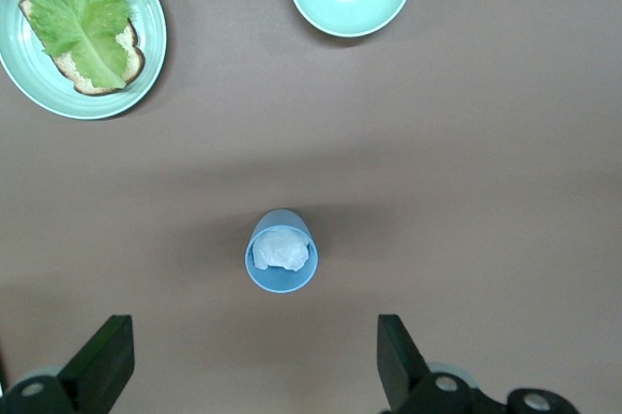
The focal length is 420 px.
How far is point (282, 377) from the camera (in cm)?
59.5
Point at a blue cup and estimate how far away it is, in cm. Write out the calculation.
Pixel: (275, 279)
Edge pixels: (255, 228), (308, 281)
Apparent size = sqrt((308 - 255)^2 + (281 - 228)^2) = 75 px
True size: about 8.3 cm
Depth = focal length * true size / apparent size = 420 * 8.3 / 75 = 46.5 cm
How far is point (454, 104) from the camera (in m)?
0.52
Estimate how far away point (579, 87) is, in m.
0.52
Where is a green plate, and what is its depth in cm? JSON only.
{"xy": [30, 69], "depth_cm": 49.0}
